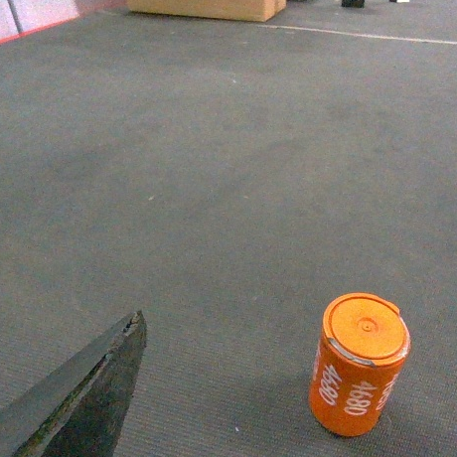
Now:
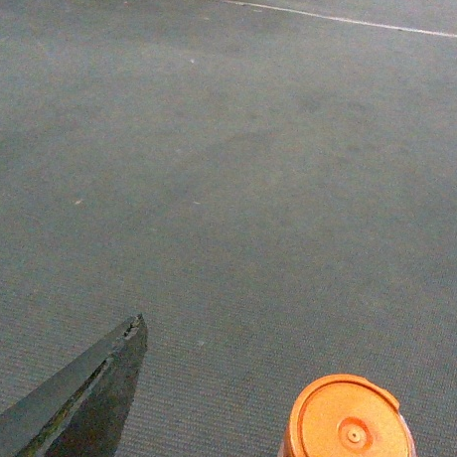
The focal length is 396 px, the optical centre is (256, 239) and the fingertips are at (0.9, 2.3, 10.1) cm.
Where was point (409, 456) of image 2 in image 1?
[405, 340]
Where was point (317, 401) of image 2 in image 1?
[342, 308]
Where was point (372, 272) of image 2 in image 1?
[391, 248]
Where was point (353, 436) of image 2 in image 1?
[366, 327]
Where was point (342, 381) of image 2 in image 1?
[359, 297]
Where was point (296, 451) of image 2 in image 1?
[327, 333]
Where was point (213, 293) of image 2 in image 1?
[262, 263]
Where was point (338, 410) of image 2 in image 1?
[356, 313]
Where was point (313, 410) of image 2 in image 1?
[339, 313]
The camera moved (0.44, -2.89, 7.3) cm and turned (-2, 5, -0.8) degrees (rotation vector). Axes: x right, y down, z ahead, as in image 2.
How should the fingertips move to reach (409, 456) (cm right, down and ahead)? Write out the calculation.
In image 1: (405, 340)
Lens distortion: small
With the camera's turn undone = (405, 340) rotated by (2, -5, 0.8) degrees = (364, 325)
Disparity in y = 325 − 456 = -131 px
Pixels from centre = 325 − 239 = 86 px
Depth = (focal length × move down − pixels from centre × move ahead) / disparity = (396 × (-2.89) − 86 × 7.3) / (-131) = (-1144.44 − 627.8) / (-131) = -1772.24 / (-131) = 13.5 cm
Right of the camera = (x − centre x) × depth / focal length = (409 − 256) × 13.5 / 396 = 5.2 cm
Down from the camera = (y − centre y) × depth / focal length = (456 − 239) × 13.5 / 396 = 7.4 cm
Offset = (right, down, depth) − fingertips = (5.2, 7.4, 13.5) − (0.9, 2.3, 10.1) = (4.3, 5.1, 3.4) cm
If I closed now, would that point be between the fingertips? no
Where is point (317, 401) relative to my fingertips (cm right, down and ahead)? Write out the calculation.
In image 1: (342, 308)
Lens distortion: small
With the camera's turn undone = (342, 308) rotated by (2, -5, 0.8) degrees = (305, 294)
Disparity in y = 294 − 401 = -107 px
Pixels from centre = 294 − 239 = 55 px
Depth = (focal length × move down − pixels from centre × move ahead) / disparity = (396 × (-2.89) − 55 × 7.3) / (-107) = (-1144.44 − 401.5) / (-107) = -1545.94 / (-107) = 14.4 cm
Right of the camera = (x − centre x) × depth / focal length = (317 − 256) × 14.4 / 396 = 2.2 cm
Down from the camera = (y − centre y) × depth / focal length = (401 − 239) × 14.4 / 396 = 5.9 cm
Offset = (right, down, depth) − fingertips = (2.2, 5.9, 14.4) − (0.9, 2.3, 10.1) = (1.3, 3.6, 4.3) cm
If I closed now, would that point be between the fingertips? no
